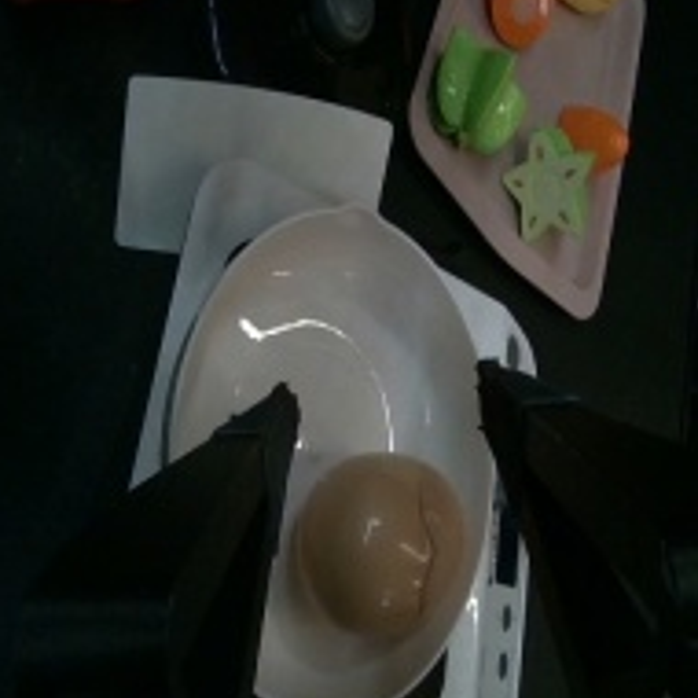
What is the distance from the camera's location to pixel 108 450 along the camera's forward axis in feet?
0.70

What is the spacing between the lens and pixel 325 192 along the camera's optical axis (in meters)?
0.24

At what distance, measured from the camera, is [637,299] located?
39.0 centimetres

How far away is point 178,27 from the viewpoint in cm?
24.2

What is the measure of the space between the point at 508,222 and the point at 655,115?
0.630 feet

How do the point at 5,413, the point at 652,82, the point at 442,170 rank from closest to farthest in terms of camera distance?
1. the point at 5,413
2. the point at 442,170
3. the point at 652,82

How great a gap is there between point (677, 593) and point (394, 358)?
6.08 inches

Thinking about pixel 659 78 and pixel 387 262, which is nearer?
pixel 387 262

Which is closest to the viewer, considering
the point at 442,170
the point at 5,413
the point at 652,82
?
the point at 5,413

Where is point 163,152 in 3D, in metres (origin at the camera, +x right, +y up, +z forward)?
(-0.070, 0.056, 0.218)

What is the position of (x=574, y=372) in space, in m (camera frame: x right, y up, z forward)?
(0.140, -0.011, 0.350)

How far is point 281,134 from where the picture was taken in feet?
0.77

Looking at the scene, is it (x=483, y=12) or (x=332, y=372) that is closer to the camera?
(x=332, y=372)

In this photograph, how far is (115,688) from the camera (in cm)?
7.2

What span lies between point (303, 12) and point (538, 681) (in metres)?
0.28

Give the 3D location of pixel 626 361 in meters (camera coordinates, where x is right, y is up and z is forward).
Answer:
(0.186, -0.006, 0.377)

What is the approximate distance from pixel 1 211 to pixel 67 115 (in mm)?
36

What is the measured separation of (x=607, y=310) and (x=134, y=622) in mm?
361

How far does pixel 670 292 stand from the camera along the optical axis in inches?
16.18

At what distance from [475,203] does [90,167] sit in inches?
7.56

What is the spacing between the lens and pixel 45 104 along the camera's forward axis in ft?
0.70

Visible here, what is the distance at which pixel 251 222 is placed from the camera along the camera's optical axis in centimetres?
21.1

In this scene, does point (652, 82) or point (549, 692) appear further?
point (652, 82)
